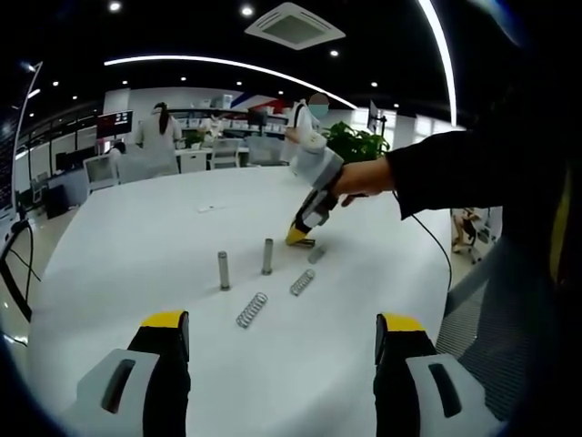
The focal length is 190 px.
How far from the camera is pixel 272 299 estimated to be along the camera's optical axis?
0.808 ft

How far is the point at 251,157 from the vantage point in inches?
87.60

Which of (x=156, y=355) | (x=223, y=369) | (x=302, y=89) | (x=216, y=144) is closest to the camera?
(x=156, y=355)

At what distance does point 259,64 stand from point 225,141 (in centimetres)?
235.6

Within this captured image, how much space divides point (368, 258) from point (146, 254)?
17.04 inches

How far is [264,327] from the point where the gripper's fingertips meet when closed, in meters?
0.109

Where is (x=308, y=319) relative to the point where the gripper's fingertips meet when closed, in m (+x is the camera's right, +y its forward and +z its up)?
(0.024, 0.104, -0.057)

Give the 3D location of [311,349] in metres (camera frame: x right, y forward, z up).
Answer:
(0.028, 0.180, -0.135)

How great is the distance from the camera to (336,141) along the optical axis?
0.793m

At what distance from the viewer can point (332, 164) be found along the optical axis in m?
0.267

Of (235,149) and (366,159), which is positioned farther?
(235,149)

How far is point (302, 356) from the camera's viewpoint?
17.1cm

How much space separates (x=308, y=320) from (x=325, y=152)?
0.232m

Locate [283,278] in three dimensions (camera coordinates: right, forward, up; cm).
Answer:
(-0.5, 28.9, -7.9)

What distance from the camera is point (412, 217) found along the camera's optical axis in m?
0.664

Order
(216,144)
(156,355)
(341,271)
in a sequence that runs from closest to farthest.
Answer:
1. (156,355)
2. (341,271)
3. (216,144)

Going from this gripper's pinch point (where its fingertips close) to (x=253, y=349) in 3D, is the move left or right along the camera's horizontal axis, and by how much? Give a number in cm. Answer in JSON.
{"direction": "left", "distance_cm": 3.9}

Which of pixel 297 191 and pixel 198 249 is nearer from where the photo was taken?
pixel 198 249

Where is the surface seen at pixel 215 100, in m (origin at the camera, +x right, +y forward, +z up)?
(-2.072, 4.512, 3.706)

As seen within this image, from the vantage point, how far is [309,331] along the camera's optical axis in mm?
202

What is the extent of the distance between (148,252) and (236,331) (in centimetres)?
23.6

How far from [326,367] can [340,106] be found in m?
6.867

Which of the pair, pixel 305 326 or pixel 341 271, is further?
pixel 341 271

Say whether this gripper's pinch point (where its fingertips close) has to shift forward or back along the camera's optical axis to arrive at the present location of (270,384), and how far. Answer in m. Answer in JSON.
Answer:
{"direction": "forward", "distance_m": 0.021}

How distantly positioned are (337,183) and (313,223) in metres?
0.078

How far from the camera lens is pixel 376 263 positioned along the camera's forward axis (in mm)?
347

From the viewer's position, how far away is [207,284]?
25.3 cm
